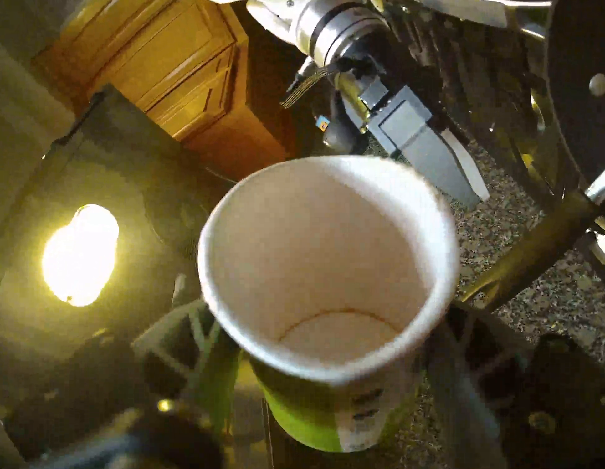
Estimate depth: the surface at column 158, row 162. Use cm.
about 72 centimeters
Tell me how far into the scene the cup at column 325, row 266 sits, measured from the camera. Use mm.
about 132 millimeters
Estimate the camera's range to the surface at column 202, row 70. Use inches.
about 51 inches
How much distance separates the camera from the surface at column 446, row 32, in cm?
about 44 centimeters
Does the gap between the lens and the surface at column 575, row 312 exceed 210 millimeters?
yep
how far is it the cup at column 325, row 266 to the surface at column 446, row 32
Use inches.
about 20 inches
